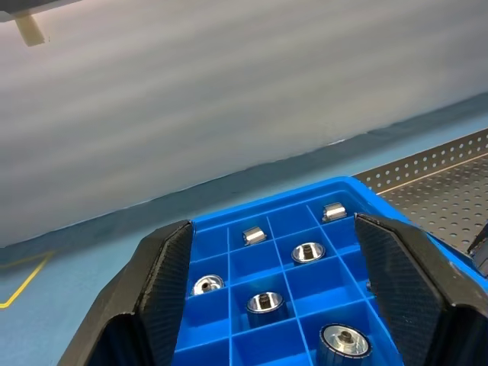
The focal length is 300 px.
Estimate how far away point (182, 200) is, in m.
0.594
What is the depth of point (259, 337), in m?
0.219
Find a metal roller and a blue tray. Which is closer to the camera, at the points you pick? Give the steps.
Metal roller: pixel (345, 346), depth ≈ 19.6 cm
Blue tray: pixel (324, 291), depth ≈ 27.6 cm
Comparison: 19.6 < 27.6
Answer: metal roller
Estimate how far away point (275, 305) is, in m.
0.253
